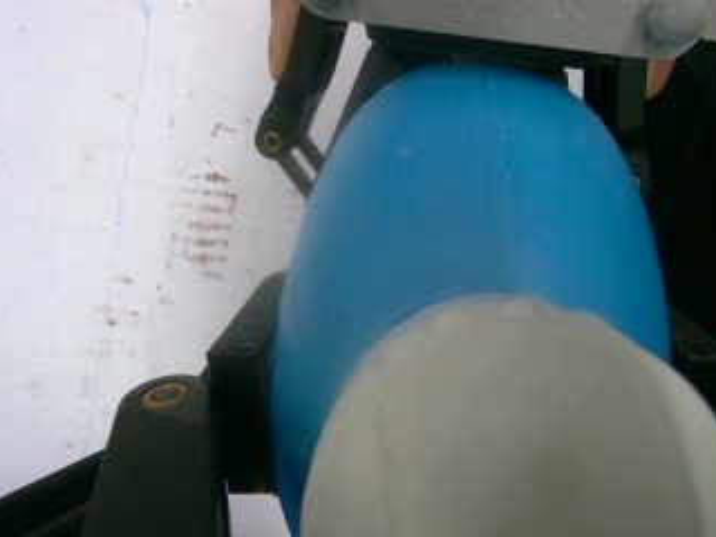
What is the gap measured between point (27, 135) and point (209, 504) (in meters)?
0.374

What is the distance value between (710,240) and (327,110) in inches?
11.99

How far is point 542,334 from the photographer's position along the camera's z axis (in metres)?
0.061

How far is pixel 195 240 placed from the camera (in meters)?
0.348

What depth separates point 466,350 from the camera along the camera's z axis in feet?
0.204

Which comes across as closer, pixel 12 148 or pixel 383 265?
pixel 383 265

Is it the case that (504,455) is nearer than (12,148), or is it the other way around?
(504,455)

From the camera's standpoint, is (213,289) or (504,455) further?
(213,289)

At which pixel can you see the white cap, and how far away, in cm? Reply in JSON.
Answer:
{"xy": [529, 426], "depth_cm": 5.8}

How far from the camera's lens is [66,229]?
13.90 inches

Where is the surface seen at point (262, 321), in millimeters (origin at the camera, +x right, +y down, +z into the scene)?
(-19, 11, 100)

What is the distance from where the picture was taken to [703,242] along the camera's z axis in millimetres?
355

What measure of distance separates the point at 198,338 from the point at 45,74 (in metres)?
0.207

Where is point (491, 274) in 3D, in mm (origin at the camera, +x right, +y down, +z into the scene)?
(20, 1, 70)

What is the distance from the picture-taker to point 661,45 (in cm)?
10.2

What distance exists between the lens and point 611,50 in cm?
10.5

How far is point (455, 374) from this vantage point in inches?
2.41

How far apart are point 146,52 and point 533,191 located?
13.53 inches
